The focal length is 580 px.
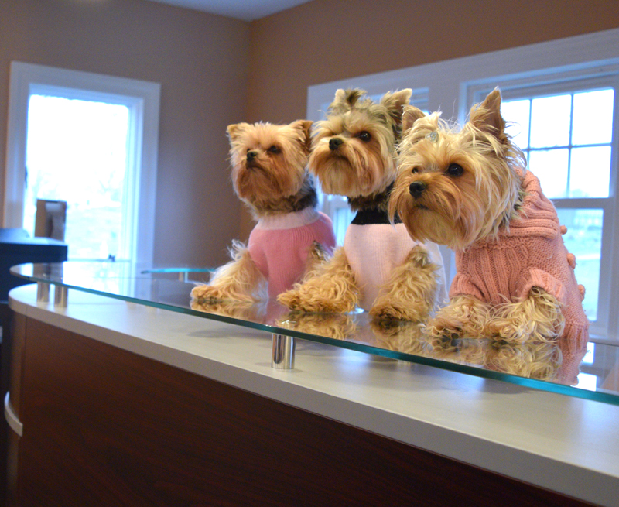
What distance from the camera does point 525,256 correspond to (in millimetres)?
871

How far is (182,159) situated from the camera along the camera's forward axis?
15.8 feet

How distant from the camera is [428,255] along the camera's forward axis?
1.12 meters

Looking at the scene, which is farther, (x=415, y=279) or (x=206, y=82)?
(x=206, y=82)

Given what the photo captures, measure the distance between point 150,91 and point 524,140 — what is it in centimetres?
282

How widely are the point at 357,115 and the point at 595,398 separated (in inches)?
28.9

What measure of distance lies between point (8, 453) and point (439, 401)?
142 centimetres

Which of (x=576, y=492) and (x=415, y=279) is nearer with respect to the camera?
(x=576, y=492)

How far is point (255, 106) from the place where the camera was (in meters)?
5.00

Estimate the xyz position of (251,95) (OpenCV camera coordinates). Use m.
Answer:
(-0.50, -1.37, 5.03)

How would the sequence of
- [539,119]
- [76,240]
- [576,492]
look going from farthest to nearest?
[76,240], [539,119], [576,492]

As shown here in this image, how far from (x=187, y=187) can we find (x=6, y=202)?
1.36 metres

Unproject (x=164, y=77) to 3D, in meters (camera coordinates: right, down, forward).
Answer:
(-1.15, -1.40, 4.62)

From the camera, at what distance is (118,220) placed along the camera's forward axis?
4.68 meters

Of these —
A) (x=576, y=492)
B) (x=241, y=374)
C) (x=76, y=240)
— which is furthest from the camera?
(x=76, y=240)

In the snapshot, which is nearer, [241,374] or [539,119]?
[241,374]

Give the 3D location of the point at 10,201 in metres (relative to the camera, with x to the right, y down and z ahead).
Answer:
(-2.12, -0.37, 4.12)

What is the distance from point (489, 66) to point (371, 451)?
311cm

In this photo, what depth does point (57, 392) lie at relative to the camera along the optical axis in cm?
138

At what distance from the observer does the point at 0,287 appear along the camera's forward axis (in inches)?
85.5

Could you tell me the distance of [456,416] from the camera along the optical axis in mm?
693

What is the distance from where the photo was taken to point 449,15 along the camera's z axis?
3.55 metres

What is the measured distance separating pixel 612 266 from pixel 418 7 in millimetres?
1991
